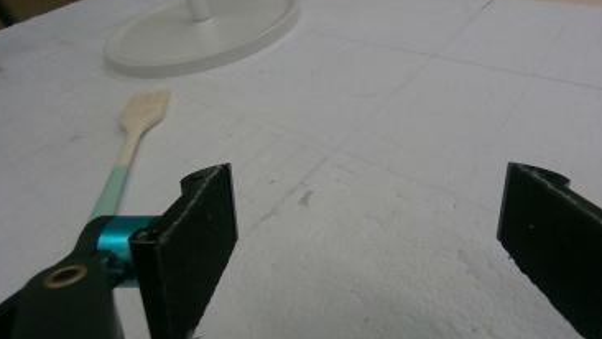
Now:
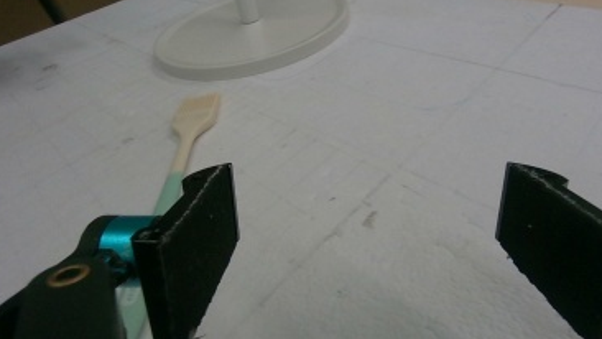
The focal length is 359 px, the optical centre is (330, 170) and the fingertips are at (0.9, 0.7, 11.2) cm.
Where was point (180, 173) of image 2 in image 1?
[126, 167]
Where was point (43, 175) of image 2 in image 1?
out of view
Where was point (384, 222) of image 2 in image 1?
[318, 200]
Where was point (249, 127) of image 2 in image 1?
[196, 120]
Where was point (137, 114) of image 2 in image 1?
[85, 112]
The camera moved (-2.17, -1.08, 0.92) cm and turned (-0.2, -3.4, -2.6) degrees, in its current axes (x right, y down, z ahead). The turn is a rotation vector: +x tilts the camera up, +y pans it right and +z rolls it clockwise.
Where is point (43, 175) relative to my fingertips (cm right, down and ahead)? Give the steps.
Match in image 1: out of view, so can't triangulate
Depth ≈ 25.2 cm
Right of the camera ≈ -20.4 cm
Down from the camera ≈ 0.3 cm
Offset = (right, down, depth) − fingertips = (-20.4, 0.3, 25.2) − (0.9, 0.7, 11.2) = (-21.3, -0.4, 14.0) cm
Between the fingers? no
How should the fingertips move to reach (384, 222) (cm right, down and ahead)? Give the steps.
Match in image 1: (318, 200)
Lens distortion: small
Without the rotation = (318, 200) rotated by (0.2, 3.4, 2.6) degrees = (338, 199)
Shift in x = 338 − 384 = -46 px
Pixels from centre = 338 − 330 = 8 px
Depth = (focal length × move right − pixels from centre × move ahead) ÷ shift = (359 × (-2.17) − 8 × 0.92) ÷ (-46) = (-779.03 − 7.36) ÷ (-46) = -786.39 ÷ (-46) = 17.1 cm
Right of the camera = (x − centre x) × depth ÷ focal length = (384 − 330) × 17.1 ÷ 359 = 2.6 cm
Down from the camera = (y − centre y) × depth ÷ focal length = (222 − 170) × 17.1 ÷ 359 = 2.5 cm
Offset = (right, down, depth) − fingertips = (2.6, 2.5, 17.1) − (0.9, 0.7, 11.2) = (1.7, 1.8, 5.9) cm
Between the fingers? no
